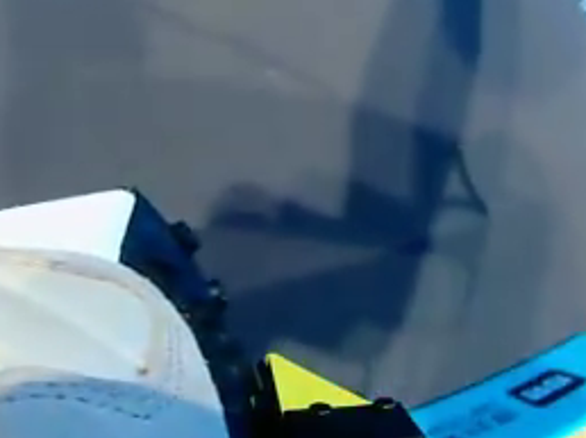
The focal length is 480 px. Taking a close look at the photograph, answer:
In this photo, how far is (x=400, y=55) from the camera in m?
0.422

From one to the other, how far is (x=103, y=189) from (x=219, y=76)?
0.453ft

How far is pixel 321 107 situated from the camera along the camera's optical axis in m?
0.406

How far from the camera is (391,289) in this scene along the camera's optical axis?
401 millimetres

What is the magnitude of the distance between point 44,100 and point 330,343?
12.70 inches

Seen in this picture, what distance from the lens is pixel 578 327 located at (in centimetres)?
42.7

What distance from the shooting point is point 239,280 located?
0.384 metres

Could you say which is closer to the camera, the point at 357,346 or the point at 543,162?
the point at 357,346

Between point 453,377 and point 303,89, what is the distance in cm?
29.0

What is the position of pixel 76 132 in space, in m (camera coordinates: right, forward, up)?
(-0.183, 0.373, 0.072)

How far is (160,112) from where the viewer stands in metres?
0.385

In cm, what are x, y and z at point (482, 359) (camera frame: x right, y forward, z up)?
(17.7, 40.9, -13.1)

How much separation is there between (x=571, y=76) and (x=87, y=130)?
499 millimetres

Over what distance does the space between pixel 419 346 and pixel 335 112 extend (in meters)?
0.215

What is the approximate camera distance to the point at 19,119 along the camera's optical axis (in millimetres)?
366

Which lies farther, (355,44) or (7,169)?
(355,44)

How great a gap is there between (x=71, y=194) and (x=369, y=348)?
0.280 metres

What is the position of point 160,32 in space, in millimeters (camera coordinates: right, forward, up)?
(-115, 391, 164)

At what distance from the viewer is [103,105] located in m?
0.378

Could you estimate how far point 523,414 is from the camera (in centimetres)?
31.5
